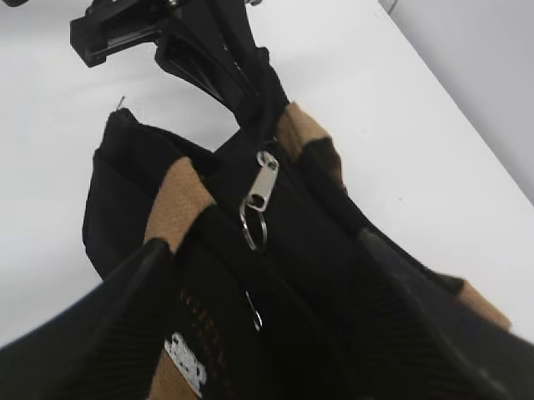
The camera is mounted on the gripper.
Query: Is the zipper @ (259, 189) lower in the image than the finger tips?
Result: No.
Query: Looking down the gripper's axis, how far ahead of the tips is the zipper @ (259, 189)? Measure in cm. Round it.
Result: ~7 centimetres.
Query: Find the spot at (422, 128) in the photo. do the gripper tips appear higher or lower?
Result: Lower.
